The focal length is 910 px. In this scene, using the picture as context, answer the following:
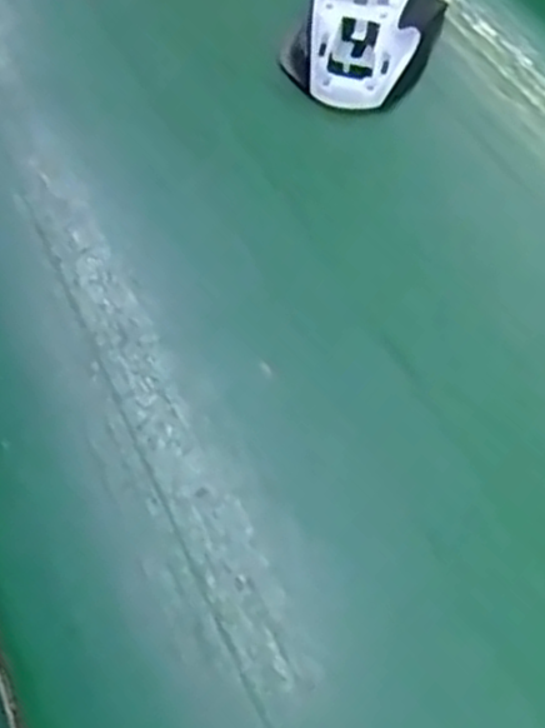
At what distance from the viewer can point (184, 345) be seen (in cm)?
38.7

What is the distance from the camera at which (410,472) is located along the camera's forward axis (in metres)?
0.359

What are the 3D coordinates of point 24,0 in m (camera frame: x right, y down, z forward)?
(-0.147, -0.214, 0.511)

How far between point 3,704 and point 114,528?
6.6cm

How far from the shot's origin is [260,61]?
0.471 meters

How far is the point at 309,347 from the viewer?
37.9cm

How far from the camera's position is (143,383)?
0.379m

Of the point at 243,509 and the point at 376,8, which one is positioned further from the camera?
the point at 376,8

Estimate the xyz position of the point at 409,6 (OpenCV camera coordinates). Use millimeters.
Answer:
(71, -183, 447)

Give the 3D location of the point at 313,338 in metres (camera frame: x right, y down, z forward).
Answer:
(0.017, -0.012, 0.379)

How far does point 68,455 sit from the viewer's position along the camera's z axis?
37.1 centimetres

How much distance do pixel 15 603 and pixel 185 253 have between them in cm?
15.6

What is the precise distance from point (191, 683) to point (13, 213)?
0.745 ft

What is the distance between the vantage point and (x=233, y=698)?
324 mm

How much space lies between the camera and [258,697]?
12.76 inches

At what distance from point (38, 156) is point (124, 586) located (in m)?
0.221

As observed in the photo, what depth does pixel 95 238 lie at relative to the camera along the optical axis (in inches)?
16.39

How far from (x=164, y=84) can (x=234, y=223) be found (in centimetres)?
10.7

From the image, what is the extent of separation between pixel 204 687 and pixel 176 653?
14 mm
